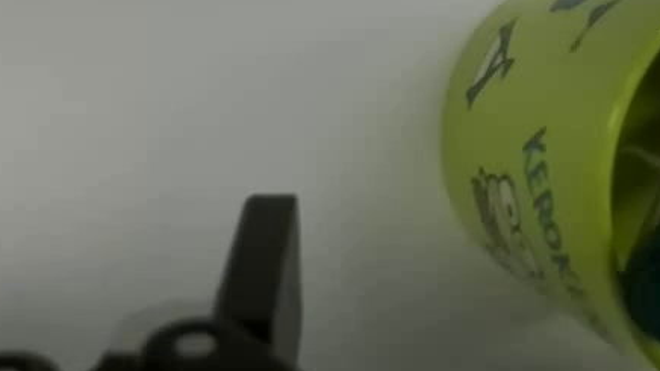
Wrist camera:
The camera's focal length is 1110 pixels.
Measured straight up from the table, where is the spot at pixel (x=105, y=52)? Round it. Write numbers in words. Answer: zero centimetres
